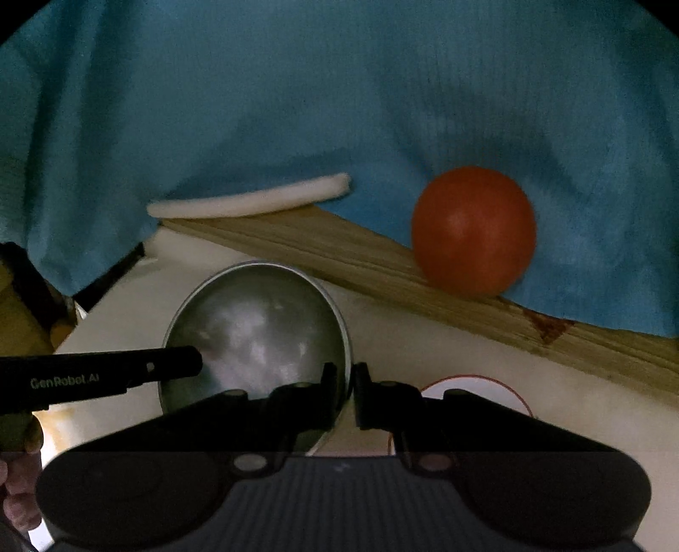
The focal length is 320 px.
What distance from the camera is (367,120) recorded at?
199 millimetres

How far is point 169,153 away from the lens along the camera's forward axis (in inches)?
10.47

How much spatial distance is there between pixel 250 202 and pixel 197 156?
0.325ft

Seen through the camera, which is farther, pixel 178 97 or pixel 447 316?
pixel 178 97

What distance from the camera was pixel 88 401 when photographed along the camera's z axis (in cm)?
25.0

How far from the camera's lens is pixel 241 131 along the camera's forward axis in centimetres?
24.2

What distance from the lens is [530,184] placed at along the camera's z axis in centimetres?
15.2

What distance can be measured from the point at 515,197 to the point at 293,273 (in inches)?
4.95

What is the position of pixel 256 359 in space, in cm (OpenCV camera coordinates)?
(-5.2, 3.9, 18.1)

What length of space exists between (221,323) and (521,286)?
0.182m

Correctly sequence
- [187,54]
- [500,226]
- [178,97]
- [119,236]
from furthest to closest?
[119,236]
[178,97]
[187,54]
[500,226]

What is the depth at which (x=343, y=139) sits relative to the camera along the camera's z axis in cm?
22.2

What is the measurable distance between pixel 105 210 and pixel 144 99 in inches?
5.49

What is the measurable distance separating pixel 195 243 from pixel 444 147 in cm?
29.0

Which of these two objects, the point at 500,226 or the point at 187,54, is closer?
the point at 500,226

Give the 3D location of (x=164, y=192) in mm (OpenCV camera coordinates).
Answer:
(-207, -119, 305)

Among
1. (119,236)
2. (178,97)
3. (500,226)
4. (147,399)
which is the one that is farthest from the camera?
(119,236)

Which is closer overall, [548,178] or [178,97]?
[548,178]

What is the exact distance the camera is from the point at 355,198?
23.4cm

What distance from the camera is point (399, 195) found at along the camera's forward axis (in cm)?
21.4

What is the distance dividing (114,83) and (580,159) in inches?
14.19

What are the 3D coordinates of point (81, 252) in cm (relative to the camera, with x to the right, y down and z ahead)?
(-31.6, -5.2, 27.5)

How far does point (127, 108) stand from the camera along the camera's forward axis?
20.7cm
